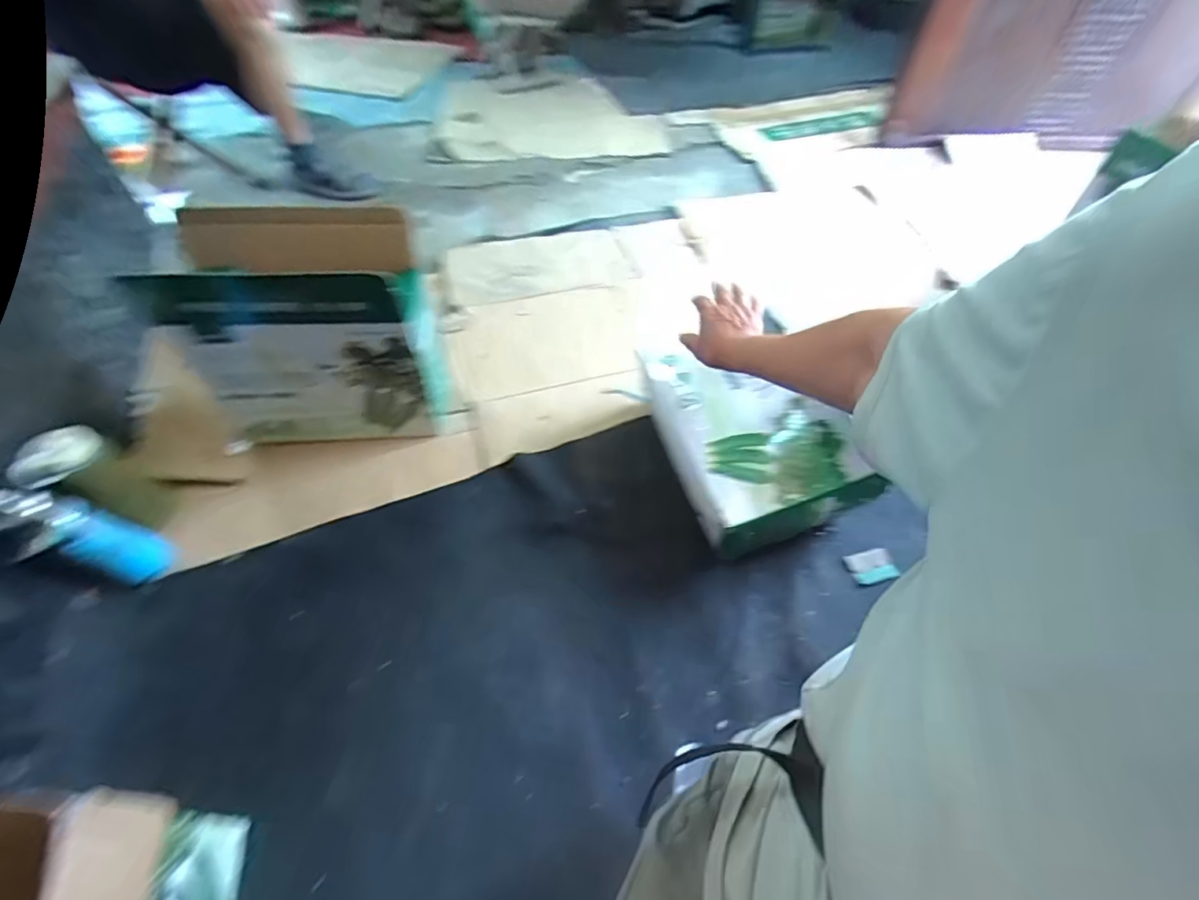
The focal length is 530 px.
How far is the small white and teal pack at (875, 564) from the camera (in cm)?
84.2
